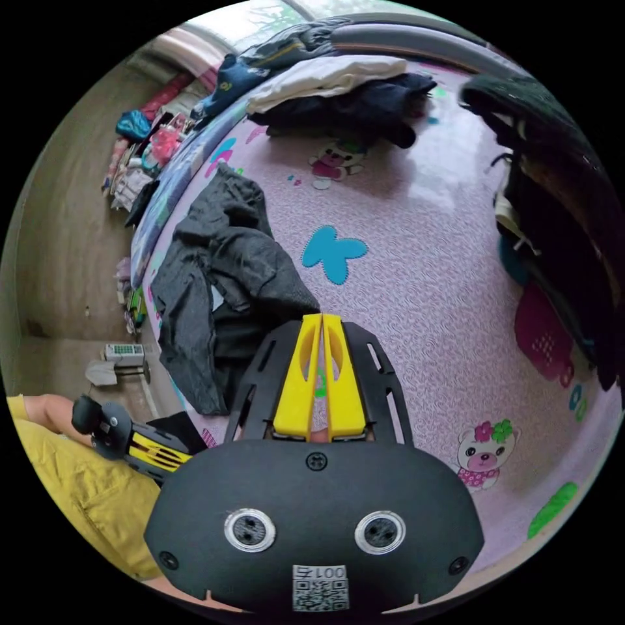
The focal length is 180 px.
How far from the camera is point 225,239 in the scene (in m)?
0.318

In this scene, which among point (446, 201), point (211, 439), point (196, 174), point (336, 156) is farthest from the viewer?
point (196, 174)

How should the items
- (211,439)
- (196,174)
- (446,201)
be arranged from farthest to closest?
(196,174) > (211,439) > (446,201)

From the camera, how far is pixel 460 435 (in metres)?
0.151

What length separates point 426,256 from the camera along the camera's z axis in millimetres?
188

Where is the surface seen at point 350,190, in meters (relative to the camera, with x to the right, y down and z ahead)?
(0.053, -0.190, 0.233)

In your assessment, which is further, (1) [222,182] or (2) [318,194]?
(1) [222,182]

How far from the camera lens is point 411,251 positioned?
196 millimetres

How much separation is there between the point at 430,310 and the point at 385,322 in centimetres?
5.5

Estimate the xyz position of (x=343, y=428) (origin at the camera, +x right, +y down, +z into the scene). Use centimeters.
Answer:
(1.0, 3.9, 5.8)

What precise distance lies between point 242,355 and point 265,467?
0.266 metres

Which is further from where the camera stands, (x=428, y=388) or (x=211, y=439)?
(x=211, y=439)

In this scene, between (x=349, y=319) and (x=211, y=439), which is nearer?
(x=349, y=319)

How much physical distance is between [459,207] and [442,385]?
225 millimetres

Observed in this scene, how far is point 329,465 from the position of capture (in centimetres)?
4.2

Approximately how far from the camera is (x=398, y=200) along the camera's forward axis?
20.4 cm

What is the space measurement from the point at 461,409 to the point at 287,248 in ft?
1.059

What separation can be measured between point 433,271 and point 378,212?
107mm

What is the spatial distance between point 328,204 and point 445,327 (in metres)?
0.233

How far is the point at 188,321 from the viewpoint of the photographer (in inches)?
14.50

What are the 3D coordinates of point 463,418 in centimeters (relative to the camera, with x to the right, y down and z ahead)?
(17.6, 11.8, 15.3)

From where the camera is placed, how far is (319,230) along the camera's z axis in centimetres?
25.0

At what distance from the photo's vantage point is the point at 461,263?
16.9 centimetres
